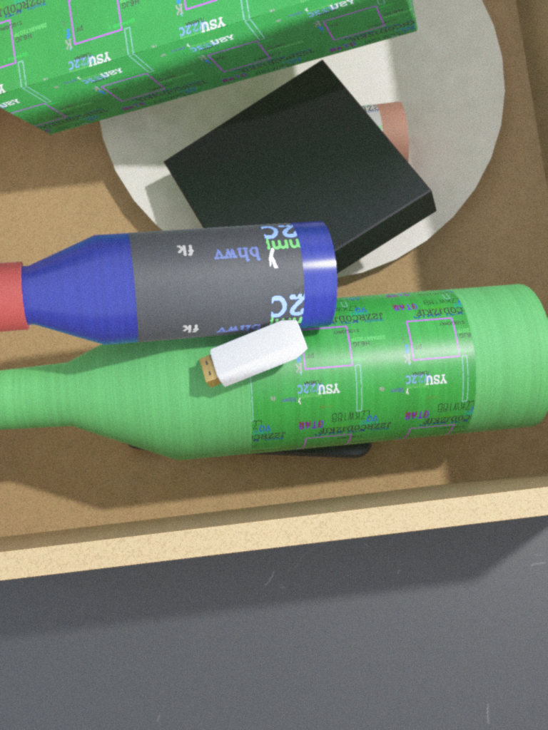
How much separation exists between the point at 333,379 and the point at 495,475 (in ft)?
0.585

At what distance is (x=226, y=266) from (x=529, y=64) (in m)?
0.312

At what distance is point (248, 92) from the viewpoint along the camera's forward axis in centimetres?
56.7

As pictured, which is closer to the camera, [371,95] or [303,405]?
[303,405]

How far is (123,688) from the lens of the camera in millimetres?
524

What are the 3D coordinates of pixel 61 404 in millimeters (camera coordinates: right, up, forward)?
(-102, -19, 418)

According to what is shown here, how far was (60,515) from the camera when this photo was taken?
53.5 centimetres

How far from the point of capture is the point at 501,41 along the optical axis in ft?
1.886

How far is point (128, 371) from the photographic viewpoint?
0.409 metres

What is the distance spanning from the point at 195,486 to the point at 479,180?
261 millimetres

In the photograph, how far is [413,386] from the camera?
416 mm

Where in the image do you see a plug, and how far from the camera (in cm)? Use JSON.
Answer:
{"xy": [253, 353], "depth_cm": 38.3}

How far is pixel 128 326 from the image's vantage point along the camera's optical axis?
14.67 inches

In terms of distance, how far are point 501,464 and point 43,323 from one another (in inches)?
11.87

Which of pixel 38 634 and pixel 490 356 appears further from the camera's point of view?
pixel 38 634

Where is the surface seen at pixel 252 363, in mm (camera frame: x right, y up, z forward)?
(-10, 1, 381)

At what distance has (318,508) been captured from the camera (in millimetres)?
376

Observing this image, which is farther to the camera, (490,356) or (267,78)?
(267,78)
